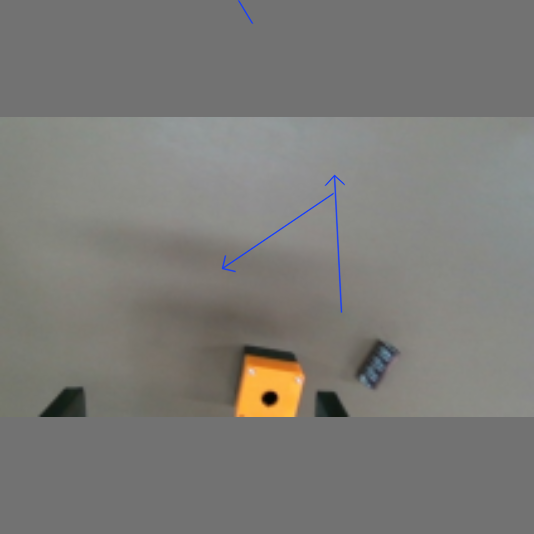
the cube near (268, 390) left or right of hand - right
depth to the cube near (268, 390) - 19.6 in
